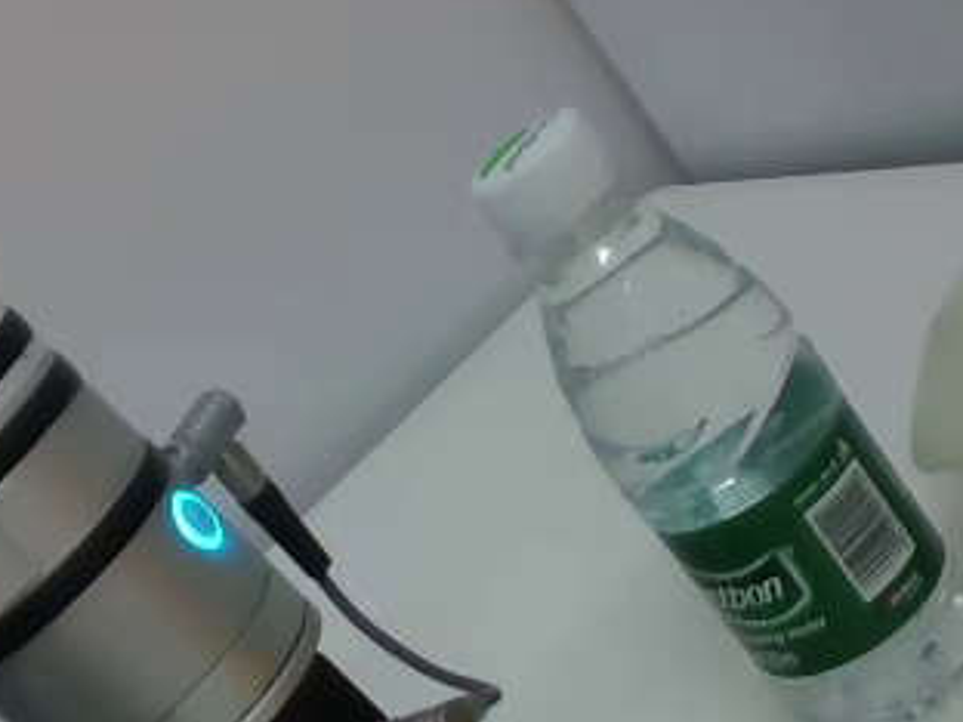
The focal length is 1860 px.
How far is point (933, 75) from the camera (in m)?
0.735
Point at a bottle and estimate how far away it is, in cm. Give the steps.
Location: (748, 473)
Edges: (516, 133), (923, 714)
Apparent size = sqrt((923 - 516)^2 + (714 - 133)^2) = 709 px
True size: about 18.1 cm
Distance = focal length * true size / apparent size = 1860 * 18.1 / 709 = 47.5 cm
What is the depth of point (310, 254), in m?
0.901
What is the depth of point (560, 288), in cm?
44.1
